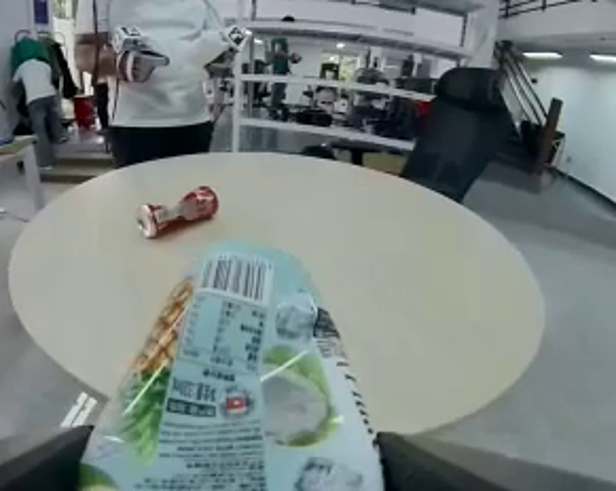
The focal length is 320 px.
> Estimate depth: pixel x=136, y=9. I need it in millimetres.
806
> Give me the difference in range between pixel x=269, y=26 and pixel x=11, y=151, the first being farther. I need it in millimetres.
1128
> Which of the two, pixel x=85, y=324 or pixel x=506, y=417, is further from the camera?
pixel x=506, y=417
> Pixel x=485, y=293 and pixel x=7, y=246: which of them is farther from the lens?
pixel x=7, y=246
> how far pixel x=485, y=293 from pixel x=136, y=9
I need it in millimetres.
1197
